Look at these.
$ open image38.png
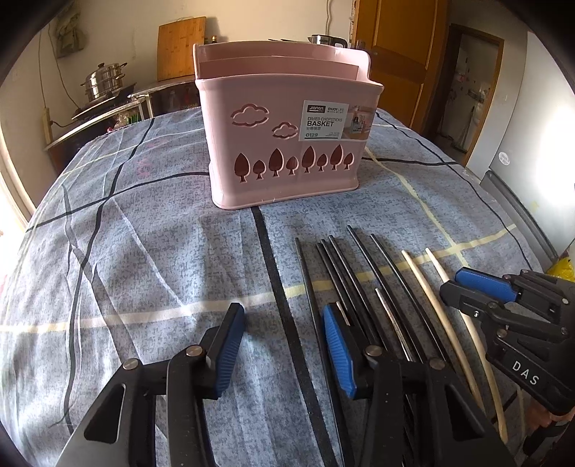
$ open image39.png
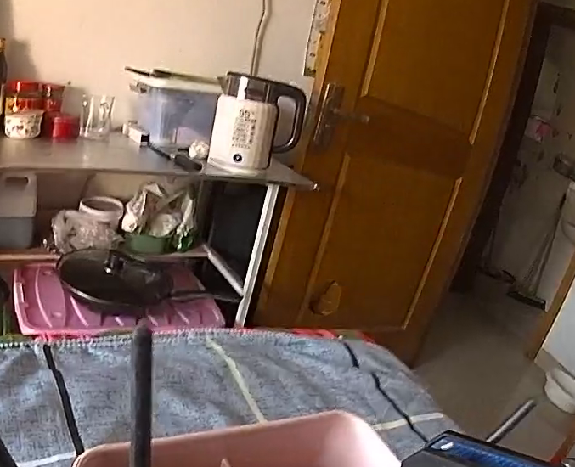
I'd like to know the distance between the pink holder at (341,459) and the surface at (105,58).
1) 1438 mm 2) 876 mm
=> 1
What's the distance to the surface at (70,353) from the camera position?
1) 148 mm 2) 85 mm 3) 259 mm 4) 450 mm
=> 4
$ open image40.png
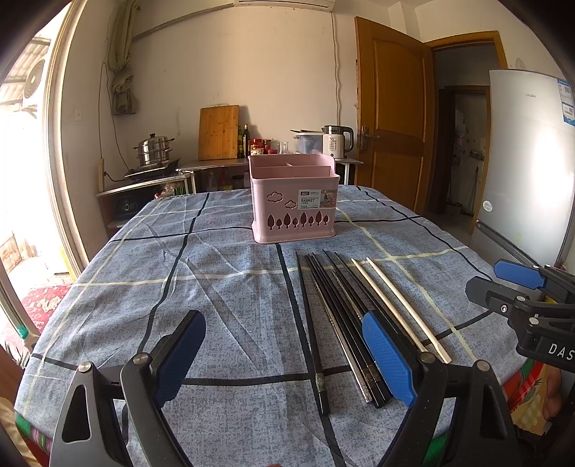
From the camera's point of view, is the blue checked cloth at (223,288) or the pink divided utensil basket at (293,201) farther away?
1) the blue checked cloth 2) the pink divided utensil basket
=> 2
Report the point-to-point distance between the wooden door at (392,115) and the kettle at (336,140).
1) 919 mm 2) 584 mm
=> 2
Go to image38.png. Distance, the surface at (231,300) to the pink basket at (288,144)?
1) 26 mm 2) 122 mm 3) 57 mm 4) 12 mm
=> 2
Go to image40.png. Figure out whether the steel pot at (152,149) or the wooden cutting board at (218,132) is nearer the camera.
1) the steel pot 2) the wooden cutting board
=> 1
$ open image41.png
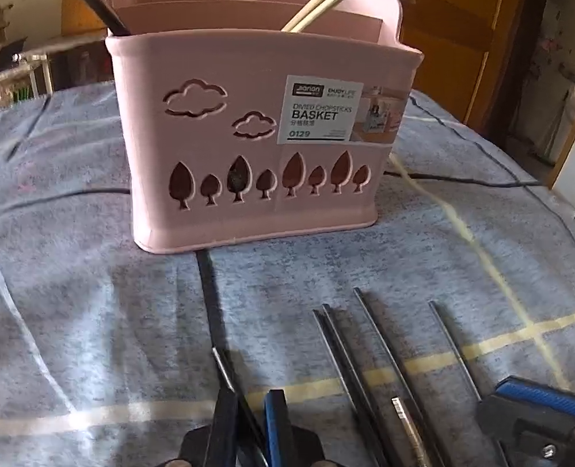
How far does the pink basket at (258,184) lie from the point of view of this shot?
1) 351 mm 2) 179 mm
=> 2
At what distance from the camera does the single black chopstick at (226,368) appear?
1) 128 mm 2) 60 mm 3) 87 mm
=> 1
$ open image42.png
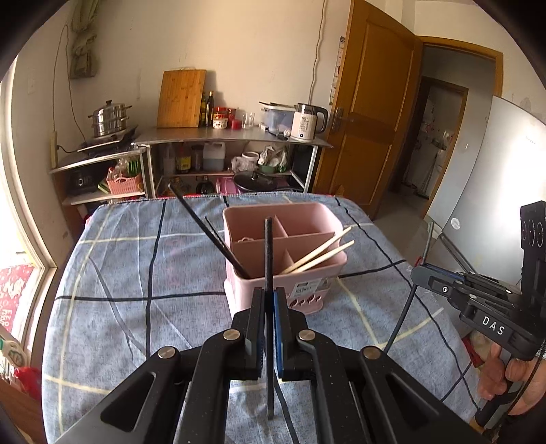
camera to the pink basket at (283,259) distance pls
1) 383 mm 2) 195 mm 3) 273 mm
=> 3
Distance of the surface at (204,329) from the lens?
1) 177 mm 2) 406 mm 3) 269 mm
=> 3
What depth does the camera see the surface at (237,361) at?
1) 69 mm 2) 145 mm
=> 1
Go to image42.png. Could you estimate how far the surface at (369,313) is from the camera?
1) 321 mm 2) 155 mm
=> 1
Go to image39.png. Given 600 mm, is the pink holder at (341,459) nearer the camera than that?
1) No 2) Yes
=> 2
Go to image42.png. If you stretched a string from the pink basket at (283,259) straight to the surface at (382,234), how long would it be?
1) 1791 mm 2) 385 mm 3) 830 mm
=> 2
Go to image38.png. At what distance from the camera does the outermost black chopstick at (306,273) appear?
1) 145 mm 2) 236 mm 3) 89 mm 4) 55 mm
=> 1
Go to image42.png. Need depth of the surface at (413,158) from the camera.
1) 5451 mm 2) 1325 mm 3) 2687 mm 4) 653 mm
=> 3
